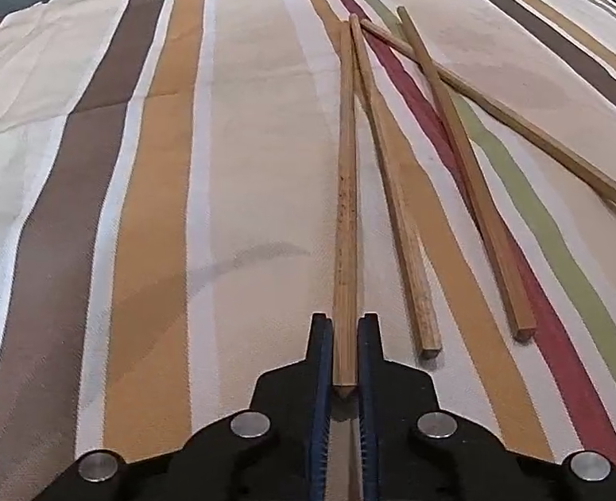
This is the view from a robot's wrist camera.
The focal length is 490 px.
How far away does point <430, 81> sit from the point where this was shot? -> 9.4 inches.
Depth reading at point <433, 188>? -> 7.1 inches.
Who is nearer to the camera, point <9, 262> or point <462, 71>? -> Point <9, 262>.
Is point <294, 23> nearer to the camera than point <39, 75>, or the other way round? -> Point <39, 75>.
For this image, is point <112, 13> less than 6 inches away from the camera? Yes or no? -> No.
